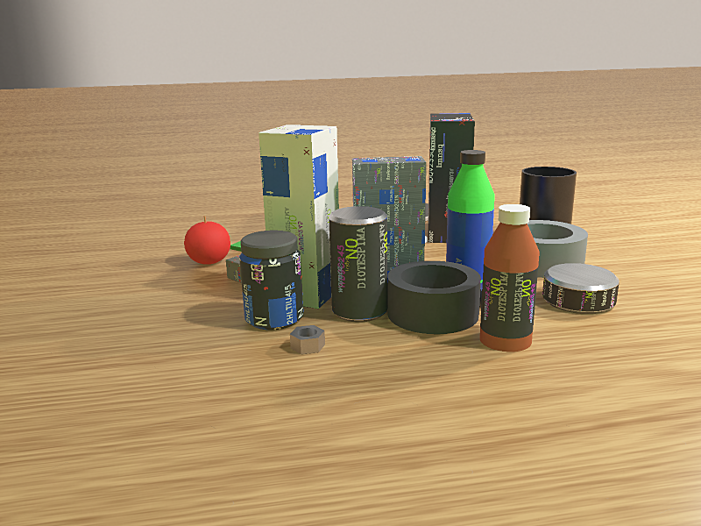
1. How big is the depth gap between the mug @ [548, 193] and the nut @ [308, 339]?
28.5 cm
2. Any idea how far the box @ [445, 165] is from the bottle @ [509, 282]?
36.9 cm
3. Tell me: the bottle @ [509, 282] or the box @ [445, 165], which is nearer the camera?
the bottle
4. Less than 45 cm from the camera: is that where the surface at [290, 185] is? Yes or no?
no
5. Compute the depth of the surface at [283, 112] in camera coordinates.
282.8 cm
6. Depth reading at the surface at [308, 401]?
56.6 cm
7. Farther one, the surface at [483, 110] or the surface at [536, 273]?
the surface at [483, 110]
